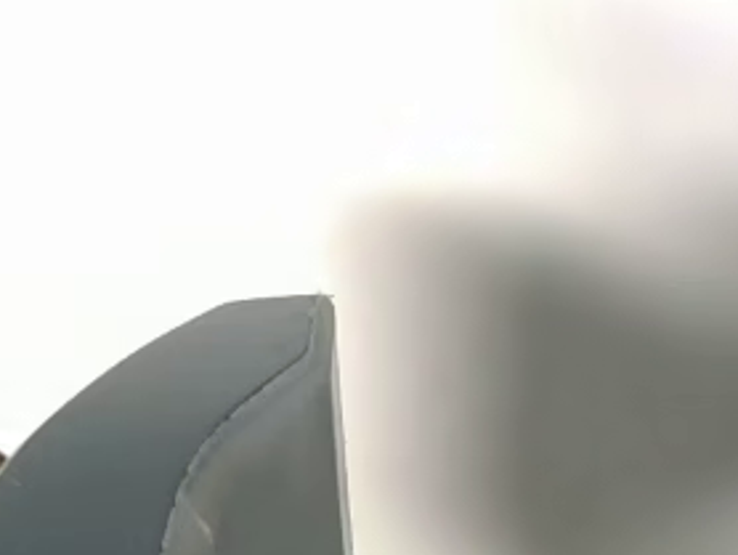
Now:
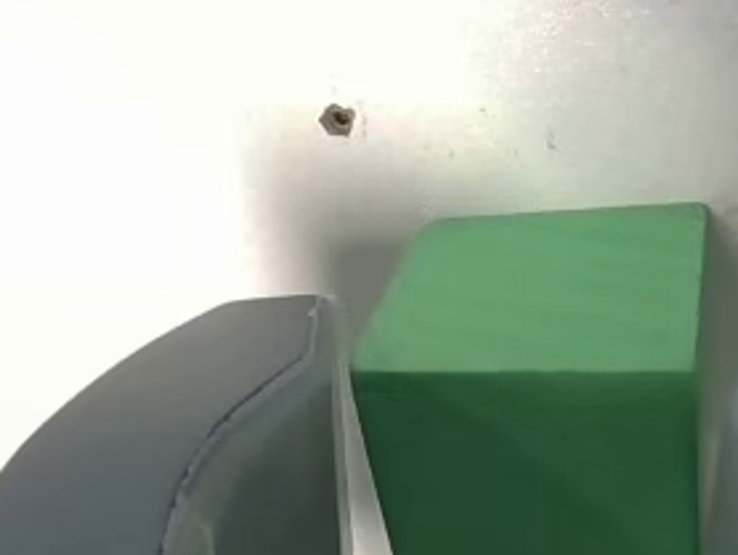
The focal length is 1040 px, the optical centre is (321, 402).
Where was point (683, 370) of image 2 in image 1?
out of view
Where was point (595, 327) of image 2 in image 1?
out of view
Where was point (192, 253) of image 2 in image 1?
out of view
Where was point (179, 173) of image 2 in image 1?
out of view
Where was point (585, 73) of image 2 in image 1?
out of view
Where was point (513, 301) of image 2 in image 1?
out of view
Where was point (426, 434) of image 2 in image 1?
out of view
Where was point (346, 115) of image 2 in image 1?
out of view
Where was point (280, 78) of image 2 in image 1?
out of view
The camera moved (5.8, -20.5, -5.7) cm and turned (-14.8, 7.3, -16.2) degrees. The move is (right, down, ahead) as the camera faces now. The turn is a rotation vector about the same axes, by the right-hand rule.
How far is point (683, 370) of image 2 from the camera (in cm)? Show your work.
Match in image 1: out of view, so can't triangulate
Estimated depth ≈ 10.7 cm
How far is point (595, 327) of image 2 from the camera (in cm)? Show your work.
Match in image 1: out of view, so can't triangulate
Estimated depth ≈ 11.6 cm
